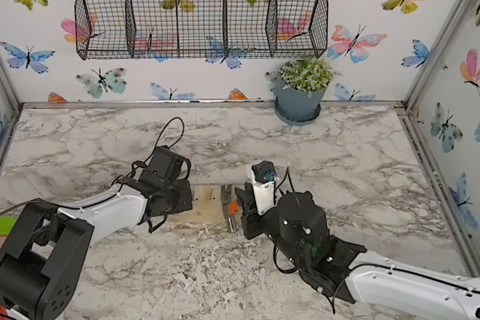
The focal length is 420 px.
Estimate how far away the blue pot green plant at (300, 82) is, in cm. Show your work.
Physical span ≈ 14.0 cm
Edge pixels: (276, 72), (324, 93)
Apparent span = sqrt((324 - 276)^2 + (93 - 72)^2) = 52 px
Distance from the camera = focal length * physical span / apparent span = 420 * 14.0 / 52 = 113.1 cm
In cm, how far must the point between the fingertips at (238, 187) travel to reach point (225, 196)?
13.2
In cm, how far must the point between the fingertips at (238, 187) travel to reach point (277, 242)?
16.0
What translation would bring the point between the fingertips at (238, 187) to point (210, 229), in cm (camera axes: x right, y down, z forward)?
-5.0, 11.6, 15.3
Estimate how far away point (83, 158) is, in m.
1.117
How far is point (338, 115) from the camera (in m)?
1.212
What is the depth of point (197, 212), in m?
0.962
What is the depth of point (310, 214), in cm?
61.6
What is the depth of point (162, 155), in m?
0.775
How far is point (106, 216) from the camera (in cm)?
58.3
